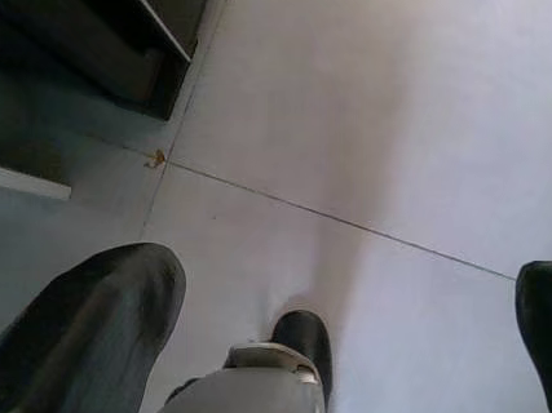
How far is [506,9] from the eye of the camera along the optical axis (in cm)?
62.6

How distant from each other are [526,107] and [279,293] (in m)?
0.367

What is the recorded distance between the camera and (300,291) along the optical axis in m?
0.623

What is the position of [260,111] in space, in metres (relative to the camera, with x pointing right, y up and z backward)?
(-0.018, 0.115, -0.648)

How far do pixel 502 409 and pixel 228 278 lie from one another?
354 millimetres

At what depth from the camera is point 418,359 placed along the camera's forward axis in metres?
0.592

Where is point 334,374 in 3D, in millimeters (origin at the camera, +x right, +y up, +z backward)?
(68, -199, -605)

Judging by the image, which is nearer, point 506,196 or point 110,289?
point 110,289

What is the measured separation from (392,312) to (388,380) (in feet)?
0.257

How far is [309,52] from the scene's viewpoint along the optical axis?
0.646 m

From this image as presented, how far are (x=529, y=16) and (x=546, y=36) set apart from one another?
0.106 feet

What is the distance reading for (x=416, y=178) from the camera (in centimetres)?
61.6

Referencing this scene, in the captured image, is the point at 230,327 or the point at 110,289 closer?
the point at 110,289

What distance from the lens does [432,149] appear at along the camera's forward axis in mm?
618

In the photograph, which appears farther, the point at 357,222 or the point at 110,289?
the point at 357,222

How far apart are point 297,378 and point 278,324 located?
0.296 meters

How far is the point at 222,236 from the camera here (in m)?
0.642

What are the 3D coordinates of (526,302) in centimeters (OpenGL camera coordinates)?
(4.7, -1.8, -9.5)

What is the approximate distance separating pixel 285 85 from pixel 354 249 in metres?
0.216

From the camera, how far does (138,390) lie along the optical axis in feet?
0.285

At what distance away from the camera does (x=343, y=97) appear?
0.636 metres
